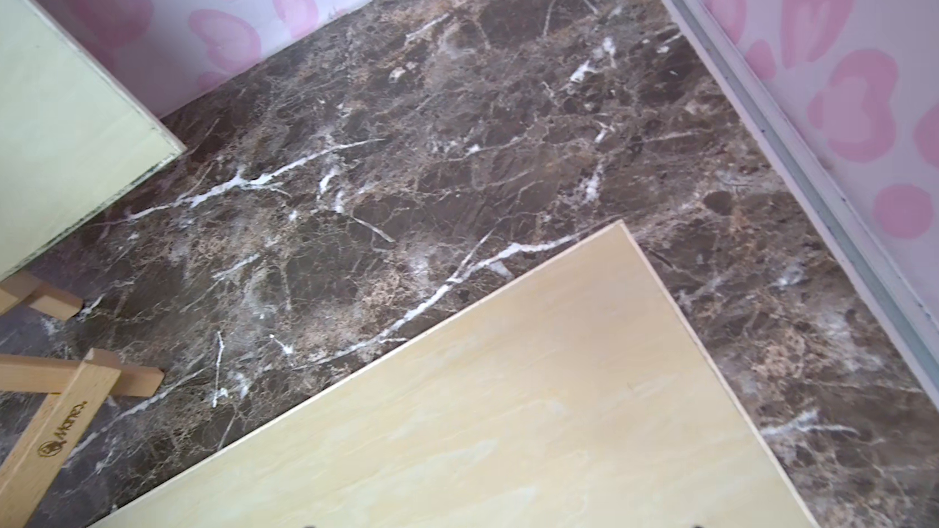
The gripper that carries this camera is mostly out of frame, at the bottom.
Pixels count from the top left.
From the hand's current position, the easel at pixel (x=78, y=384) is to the left.
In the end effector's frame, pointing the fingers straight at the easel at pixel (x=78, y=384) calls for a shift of 0.28m left and 0.07m down.
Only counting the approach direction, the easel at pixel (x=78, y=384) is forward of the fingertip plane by 0.13m.
